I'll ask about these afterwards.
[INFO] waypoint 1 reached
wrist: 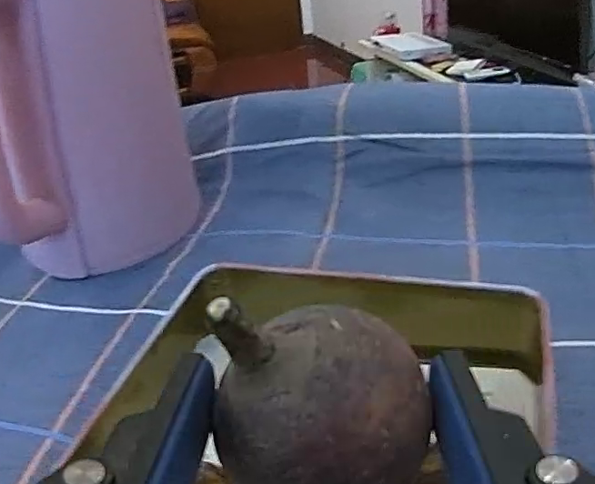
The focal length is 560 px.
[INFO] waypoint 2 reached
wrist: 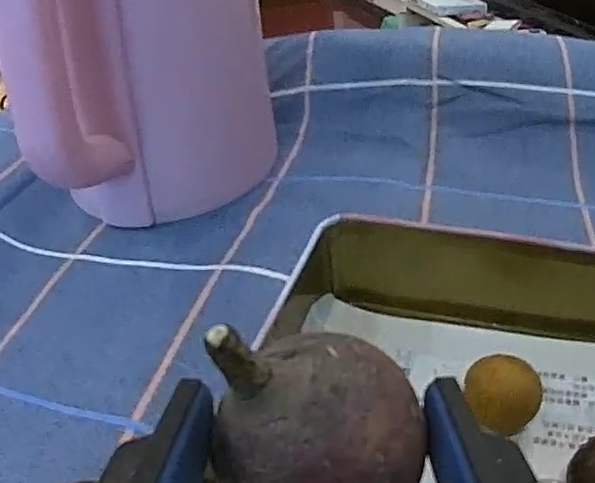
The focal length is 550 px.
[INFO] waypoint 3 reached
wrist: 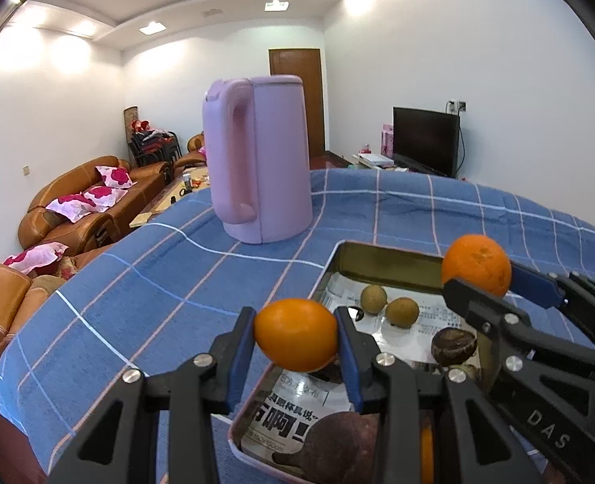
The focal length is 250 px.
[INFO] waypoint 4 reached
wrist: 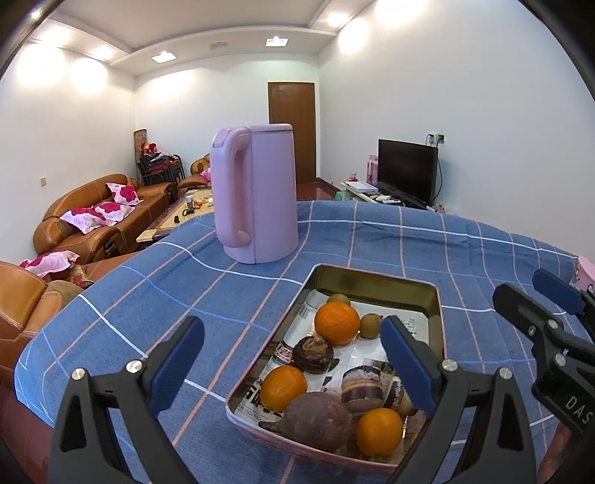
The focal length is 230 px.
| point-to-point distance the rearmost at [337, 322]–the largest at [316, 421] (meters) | 0.105 |
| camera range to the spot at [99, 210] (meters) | 1.665 |
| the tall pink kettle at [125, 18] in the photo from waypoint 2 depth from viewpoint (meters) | 0.233 |
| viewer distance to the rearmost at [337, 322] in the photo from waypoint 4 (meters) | 0.203 |
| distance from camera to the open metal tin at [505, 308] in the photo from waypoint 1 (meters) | 0.215 |
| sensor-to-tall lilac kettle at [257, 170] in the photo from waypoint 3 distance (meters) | 0.277 |
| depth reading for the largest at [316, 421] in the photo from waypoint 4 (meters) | 0.108 |
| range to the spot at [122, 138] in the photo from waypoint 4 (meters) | 2.735 |
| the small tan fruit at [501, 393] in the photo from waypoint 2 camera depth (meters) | 0.162 |
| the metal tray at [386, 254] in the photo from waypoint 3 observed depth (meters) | 0.222 |
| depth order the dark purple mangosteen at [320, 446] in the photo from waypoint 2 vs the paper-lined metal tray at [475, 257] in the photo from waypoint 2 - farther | paper-lined metal tray |
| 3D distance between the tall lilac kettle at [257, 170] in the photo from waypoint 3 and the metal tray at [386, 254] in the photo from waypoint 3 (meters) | 0.171 |
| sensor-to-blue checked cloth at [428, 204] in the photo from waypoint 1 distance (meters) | 0.358 |
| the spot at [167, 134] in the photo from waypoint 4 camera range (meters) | 3.320 |
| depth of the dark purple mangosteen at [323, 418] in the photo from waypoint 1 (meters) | 0.098 |
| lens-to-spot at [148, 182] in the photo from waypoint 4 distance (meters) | 3.162 |
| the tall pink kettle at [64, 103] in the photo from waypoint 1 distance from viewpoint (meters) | 0.287 |
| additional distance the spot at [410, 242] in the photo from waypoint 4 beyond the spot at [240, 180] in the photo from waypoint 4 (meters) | 0.073 |
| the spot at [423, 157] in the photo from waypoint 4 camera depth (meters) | 1.348 |
